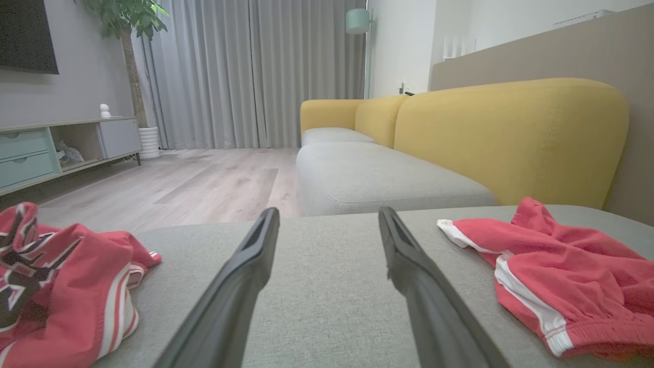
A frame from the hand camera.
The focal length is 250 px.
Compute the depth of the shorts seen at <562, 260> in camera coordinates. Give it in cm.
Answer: Around 25.0 cm.
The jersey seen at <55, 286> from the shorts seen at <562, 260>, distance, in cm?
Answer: Close to 45.6 cm.
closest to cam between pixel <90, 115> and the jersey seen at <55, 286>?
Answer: Going with the jersey seen at <55, 286>.
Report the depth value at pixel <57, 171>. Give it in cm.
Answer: The camera is 163.2 cm from pixel <57, 171>.
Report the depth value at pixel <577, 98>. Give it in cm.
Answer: Close to 64.6 cm.
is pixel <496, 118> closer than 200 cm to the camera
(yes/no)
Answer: Yes
